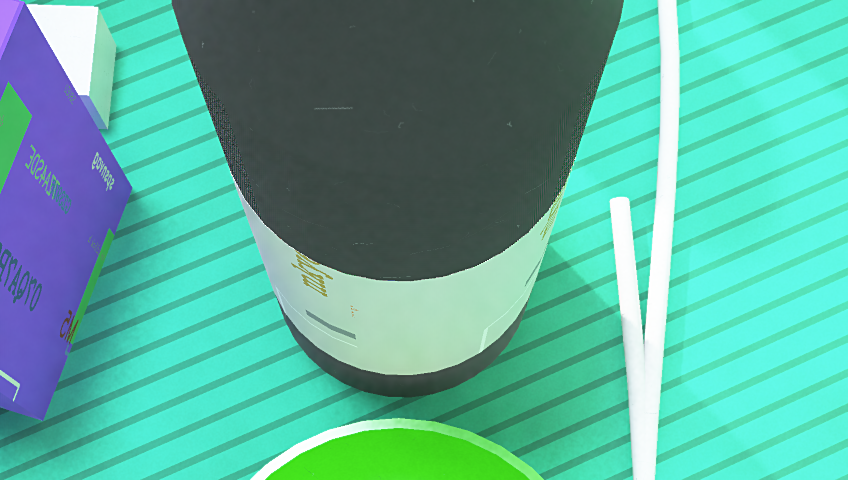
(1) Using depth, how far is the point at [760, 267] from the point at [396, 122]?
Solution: The real-world distance between the point at [760, 267] and the point at [396, 122] is approximately 276 millimeters.
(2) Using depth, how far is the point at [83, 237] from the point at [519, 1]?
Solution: The real-world distance between the point at [83, 237] and the point at [519, 1] is approximately 259 millimeters.
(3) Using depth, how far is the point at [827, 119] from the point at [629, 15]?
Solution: The real-world distance between the point at [827, 119] and the point at [629, 15] is approximately 80 millimeters.
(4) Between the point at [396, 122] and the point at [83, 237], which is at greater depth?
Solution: Given the point at [396, 122] and the point at [83, 237], the farther one from the lens is the point at [83, 237].
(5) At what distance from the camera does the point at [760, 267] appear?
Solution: From the viewpoint of this photo, the point at [760, 267] is 504 millimeters away.
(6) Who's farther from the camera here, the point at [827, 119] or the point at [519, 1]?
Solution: Of the point at [827, 119] and the point at [519, 1], the more remote from the camera is the point at [827, 119].
